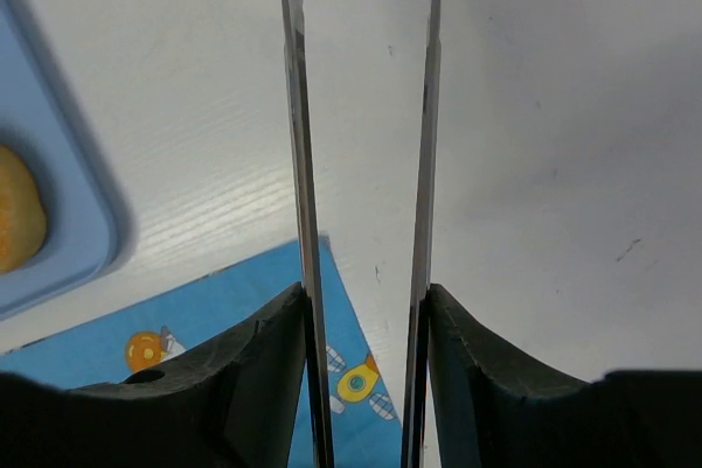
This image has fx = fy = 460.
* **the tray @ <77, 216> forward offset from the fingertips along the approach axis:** 117mm
